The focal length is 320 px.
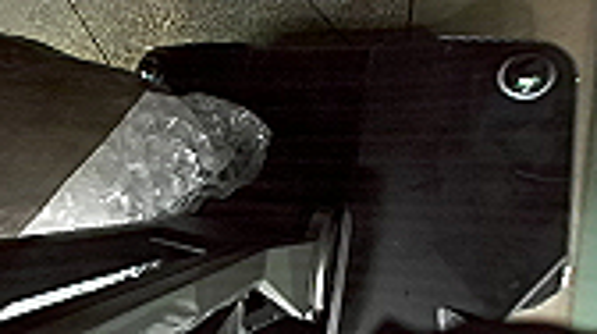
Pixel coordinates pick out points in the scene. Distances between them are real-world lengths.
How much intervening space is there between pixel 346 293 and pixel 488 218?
176 millimetres

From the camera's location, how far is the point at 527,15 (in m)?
0.583

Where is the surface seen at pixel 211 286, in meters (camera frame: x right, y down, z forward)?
(-0.047, 0.066, 0.177)

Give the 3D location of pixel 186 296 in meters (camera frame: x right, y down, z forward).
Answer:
(-0.055, 0.064, 0.158)

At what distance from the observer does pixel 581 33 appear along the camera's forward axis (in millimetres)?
543

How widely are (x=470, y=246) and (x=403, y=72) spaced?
0.218 meters

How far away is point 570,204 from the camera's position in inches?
12.83

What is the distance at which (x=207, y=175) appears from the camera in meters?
0.296

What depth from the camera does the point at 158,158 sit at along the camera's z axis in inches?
10.51

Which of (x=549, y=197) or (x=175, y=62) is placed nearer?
(x=549, y=197)

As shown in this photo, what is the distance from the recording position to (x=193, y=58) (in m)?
0.523

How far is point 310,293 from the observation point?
30.1 centimetres

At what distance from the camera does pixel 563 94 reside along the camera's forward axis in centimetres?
34.2

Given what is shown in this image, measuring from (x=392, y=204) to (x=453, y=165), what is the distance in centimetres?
8.1

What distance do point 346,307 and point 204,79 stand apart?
38.7 cm

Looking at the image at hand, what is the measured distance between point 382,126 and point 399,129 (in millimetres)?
22

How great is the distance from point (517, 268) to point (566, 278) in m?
0.051

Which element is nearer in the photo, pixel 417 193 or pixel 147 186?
pixel 147 186

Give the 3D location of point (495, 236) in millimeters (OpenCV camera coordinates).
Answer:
(210, 74, 341)

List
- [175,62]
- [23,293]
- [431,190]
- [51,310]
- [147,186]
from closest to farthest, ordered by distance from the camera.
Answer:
[51,310]
[23,293]
[147,186]
[431,190]
[175,62]

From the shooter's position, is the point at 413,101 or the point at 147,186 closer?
the point at 147,186

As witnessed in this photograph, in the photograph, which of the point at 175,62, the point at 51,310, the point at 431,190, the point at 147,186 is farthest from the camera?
the point at 175,62

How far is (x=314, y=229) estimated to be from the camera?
31.2cm
